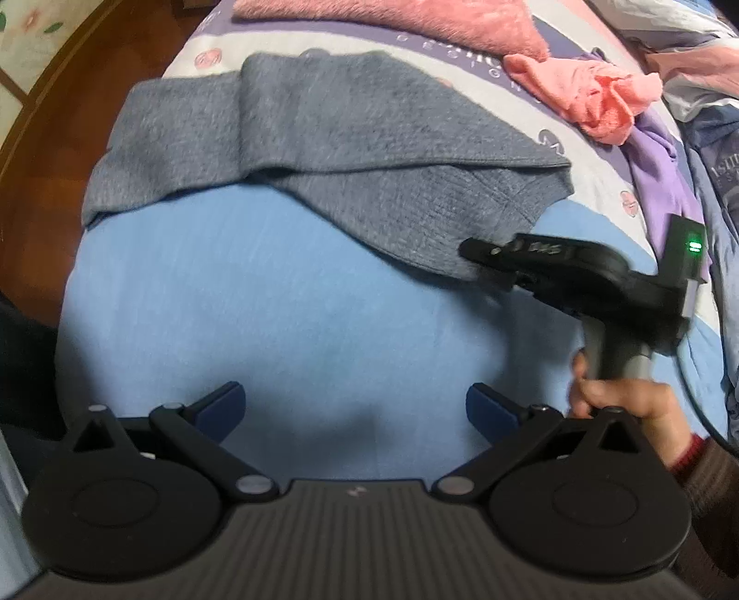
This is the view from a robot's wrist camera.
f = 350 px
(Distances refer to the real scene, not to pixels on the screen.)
Operator: Determine the distance from point x=360, y=95 to point x=458, y=316.
Robot: 8.6 in.
Operator: Tell me: point x=566, y=267 or point x=294, y=202, which is nearer the camera?
Robot: Point x=566, y=267.
Operator: Which has more distance from the camera: point x=585, y=373 or point x=212, y=248?
Robot: Point x=212, y=248.
Operator: Please report the distance between the lens and point x=360, y=95.
Robot: 10.9 in.
Operator: Where along the depth axis is point x=334, y=396, counting from the camera?
Robot: 9.6 in.
Operator: does point x=458, y=316 sit further than 5 in away from the lens
Robot: Yes.
